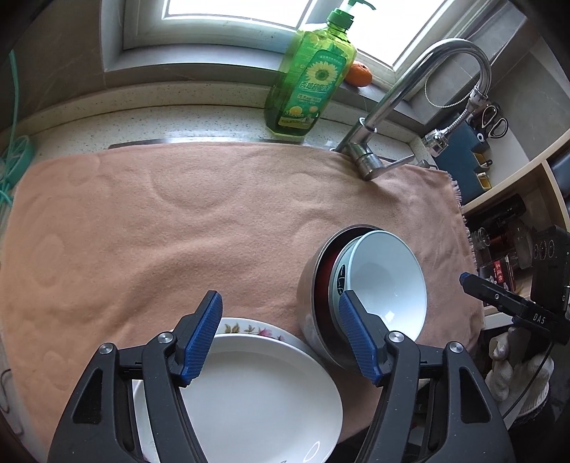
> How much extra distance from the camera does the point at 262,283 have compared with the floral-rimmed plate at 246,328?
Options: 1.1 inches | 1.7 inches
1.7 inches
> Which is closer: the point at 202,136, the steel bowl at 306,296?
Options: the point at 202,136 | the steel bowl at 306,296
the steel bowl at 306,296
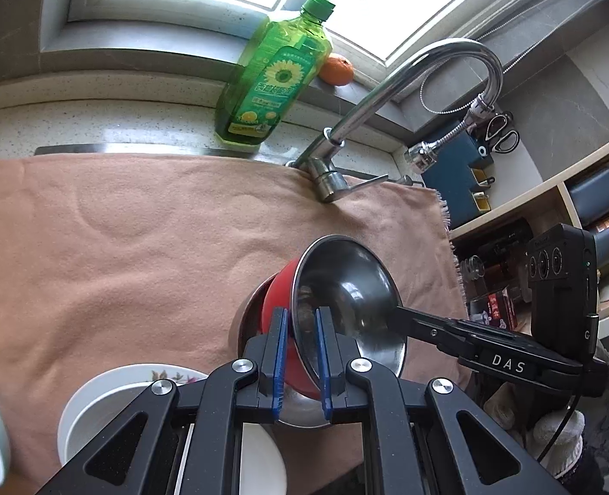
> Which is closer: the green soap bottle at 273,76, the pink towel at 113,240?
Options: the pink towel | the green soap bottle
the pink towel
